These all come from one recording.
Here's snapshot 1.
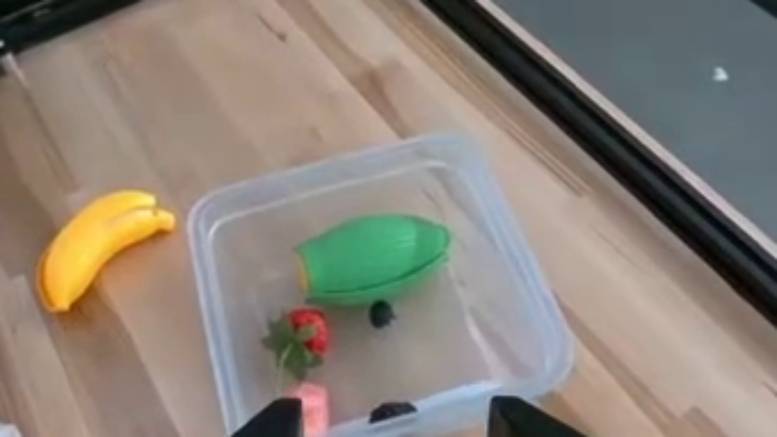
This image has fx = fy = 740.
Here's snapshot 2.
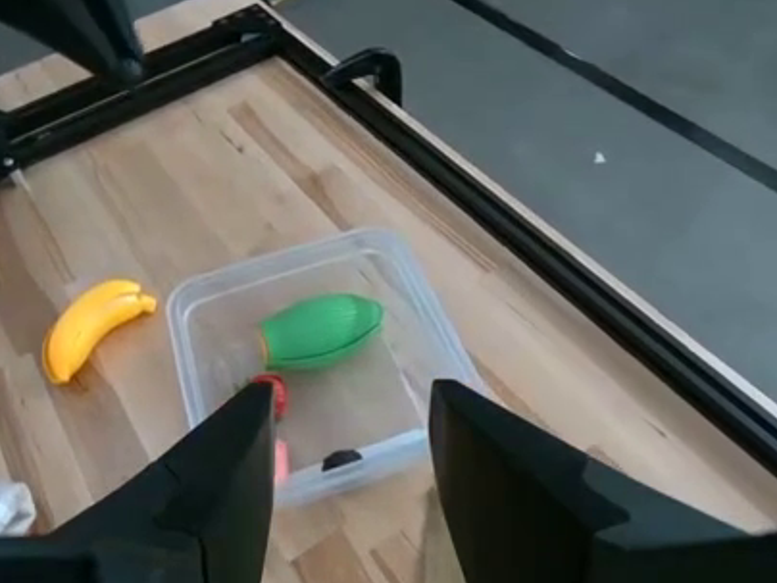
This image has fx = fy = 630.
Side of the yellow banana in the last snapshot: left.
